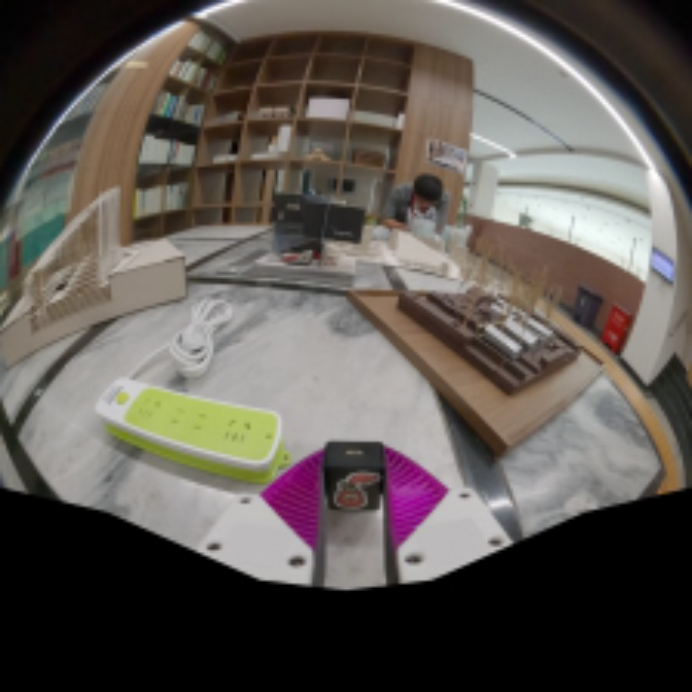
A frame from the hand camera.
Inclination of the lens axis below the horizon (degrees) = 30
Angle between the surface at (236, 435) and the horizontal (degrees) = 1
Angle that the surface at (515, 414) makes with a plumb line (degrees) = 90
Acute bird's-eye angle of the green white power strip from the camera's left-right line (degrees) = 0
